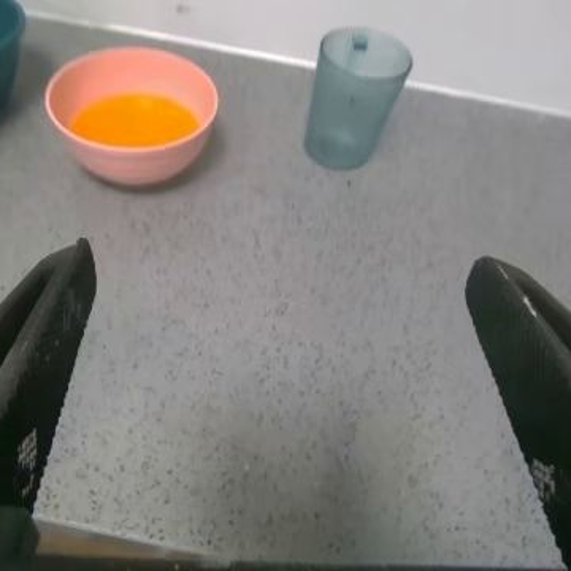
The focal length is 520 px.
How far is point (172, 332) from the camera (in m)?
0.398
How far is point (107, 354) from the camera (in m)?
0.382
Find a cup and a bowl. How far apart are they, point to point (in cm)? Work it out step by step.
Cup: pixel (354, 99), depth ≈ 45.3 cm
Bowl: pixel (86, 146), depth ≈ 41.4 cm
Difference across the image ≈ 23.1 cm
Depth difference = 45.3 - 41.4 = 3.9 cm
Total distance = √(difference across the image² + depth difference²) = √(23.1² + 3.9²) = 23.4 cm
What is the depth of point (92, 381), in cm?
36.9
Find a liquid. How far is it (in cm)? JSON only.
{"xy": [130, 118], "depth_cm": 50.5}
